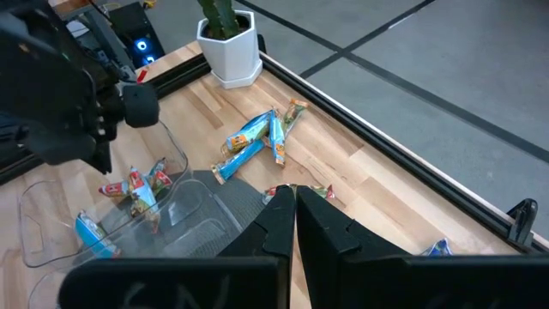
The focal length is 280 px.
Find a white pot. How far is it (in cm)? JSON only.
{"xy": [232, 55], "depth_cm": 62.3}
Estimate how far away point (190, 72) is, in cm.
75.3
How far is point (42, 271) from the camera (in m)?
0.472
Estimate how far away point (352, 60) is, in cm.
207.1
